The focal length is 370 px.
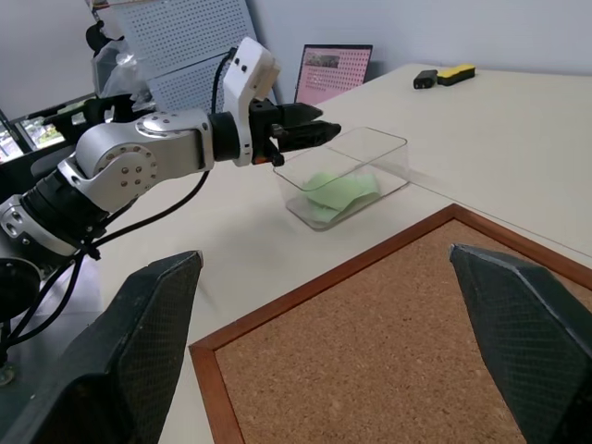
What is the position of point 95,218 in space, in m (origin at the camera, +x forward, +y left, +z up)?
(0.312, 0.171, 0.003)

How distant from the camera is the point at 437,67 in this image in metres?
0.776

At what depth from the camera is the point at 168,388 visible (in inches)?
2.94

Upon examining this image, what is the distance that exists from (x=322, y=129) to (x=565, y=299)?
1.130 ft

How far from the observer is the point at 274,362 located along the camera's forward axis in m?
0.273

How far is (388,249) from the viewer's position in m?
0.340

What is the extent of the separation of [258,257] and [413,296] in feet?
0.563

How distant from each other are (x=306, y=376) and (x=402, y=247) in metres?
0.152

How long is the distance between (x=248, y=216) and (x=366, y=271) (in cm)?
20.0

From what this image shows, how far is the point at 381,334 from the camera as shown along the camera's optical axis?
0.268 m

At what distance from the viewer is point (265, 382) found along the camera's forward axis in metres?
0.261

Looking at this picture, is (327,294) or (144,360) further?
(327,294)

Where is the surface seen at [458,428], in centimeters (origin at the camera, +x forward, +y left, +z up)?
(20.4, -9.5, -11.9)

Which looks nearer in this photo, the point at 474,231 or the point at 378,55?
the point at 474,231

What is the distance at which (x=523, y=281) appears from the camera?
70 mm

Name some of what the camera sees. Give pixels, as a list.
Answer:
- clear box (388, 148)

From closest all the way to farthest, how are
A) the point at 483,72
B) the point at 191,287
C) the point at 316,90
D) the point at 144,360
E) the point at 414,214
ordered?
1. the point at 144,360
2. the point at 191,287
3. the point at 414,214
4. the point at 483,72
5. the point at 316,90

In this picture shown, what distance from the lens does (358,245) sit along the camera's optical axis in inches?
14.54
